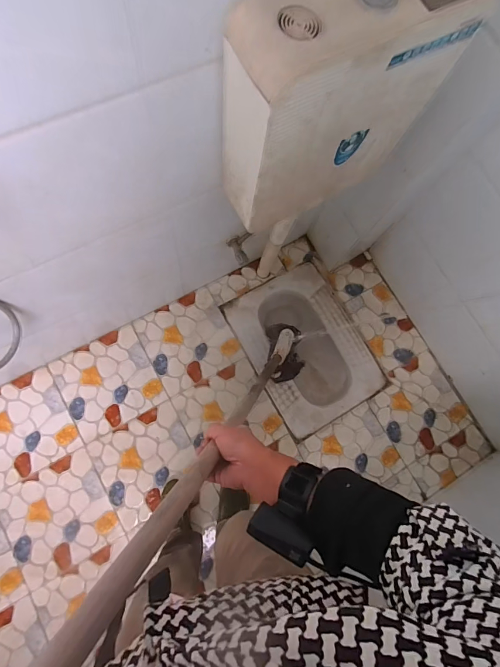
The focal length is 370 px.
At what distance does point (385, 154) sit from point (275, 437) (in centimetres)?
91.7

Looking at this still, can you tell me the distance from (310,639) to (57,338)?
1.231 metres

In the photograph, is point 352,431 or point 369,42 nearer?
point 369,42

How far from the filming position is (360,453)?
1.304 metres

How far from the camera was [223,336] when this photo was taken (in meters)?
1.336

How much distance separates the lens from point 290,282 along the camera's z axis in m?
1.438

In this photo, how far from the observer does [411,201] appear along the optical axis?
110.8cm

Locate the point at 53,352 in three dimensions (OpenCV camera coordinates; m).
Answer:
(-0.658, 0.063, 1.243)

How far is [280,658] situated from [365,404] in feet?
4.000

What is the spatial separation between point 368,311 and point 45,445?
3.951ft

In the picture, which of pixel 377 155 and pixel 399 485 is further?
pixel 399 485

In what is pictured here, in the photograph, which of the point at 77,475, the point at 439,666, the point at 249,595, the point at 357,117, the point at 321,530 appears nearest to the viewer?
the point at 439,666

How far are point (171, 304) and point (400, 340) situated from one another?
2.822ft

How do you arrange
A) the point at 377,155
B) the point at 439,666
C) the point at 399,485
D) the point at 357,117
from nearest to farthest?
the point at 439,666 < the point at 357,117 < the point at 377,155 < the point at 399,485

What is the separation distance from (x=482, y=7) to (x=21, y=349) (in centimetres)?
132.6

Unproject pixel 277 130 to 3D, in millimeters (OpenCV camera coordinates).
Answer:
(38, -285, 511)

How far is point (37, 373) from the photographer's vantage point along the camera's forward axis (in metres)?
1.226

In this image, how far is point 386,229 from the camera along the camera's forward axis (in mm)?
1270

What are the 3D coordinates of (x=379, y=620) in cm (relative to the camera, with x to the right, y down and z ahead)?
(6.8, 15.0, 20.0)

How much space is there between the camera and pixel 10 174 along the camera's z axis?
1.659 ft

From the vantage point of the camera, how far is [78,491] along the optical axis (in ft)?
3.826

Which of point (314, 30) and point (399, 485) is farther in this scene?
point (399, 485)

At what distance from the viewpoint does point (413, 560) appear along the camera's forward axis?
32.2 centimetres
